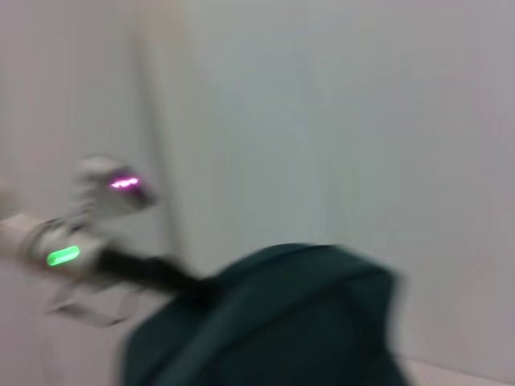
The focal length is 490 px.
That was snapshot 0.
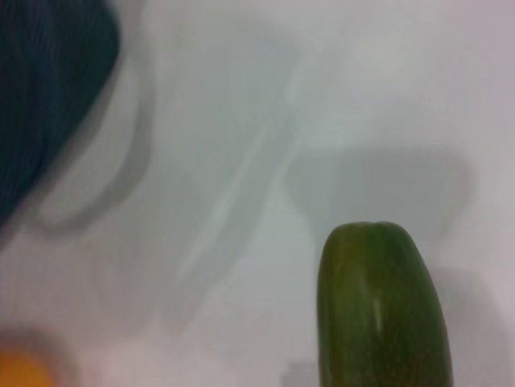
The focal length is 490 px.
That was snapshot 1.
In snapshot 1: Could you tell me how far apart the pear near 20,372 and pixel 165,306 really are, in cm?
Roughly 8.2 centimetres
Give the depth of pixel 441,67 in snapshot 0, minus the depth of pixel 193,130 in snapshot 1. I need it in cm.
21.7 centimetres
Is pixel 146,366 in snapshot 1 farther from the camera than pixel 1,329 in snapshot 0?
No
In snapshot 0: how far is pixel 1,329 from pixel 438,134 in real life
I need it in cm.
Roughly 125.6 centimetres
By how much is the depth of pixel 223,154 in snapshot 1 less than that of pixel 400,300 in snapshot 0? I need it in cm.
34.2 centimetres
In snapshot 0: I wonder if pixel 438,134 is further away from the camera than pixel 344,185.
No
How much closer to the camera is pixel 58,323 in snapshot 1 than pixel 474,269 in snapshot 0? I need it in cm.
25.4 centimetres
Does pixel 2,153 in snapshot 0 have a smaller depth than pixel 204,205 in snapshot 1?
No
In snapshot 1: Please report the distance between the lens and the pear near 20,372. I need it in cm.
Roughly 26.5 centimetres
